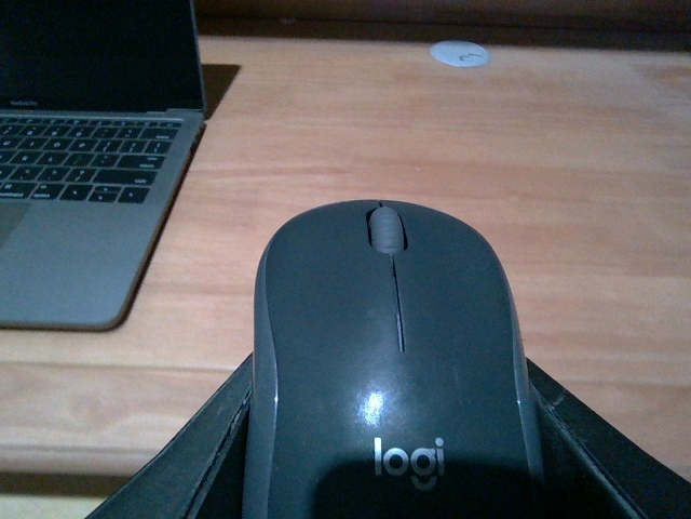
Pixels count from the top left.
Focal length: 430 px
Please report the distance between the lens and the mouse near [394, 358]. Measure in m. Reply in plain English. Looking through the camera, the mouse near [394, 358] is about 0.076 m away.
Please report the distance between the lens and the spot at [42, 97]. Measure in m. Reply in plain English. Looking through the camera, the spot at [42, 97] is about 0.353 m away.
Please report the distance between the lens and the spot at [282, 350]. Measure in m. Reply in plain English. Looking through the camera, the spot at [282, 350] is about 0.078 m away.
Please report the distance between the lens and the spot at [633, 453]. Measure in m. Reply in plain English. Looking through the camera, the spot at [633, 453] is about 0.066 m away.
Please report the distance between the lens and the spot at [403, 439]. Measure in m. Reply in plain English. Looking through the camera, the spot at [403, 439] is about 0.068 m away.
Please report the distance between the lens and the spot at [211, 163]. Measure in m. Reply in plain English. Looking through the camera, the spot at [211, 163] is about 0.341 m away.
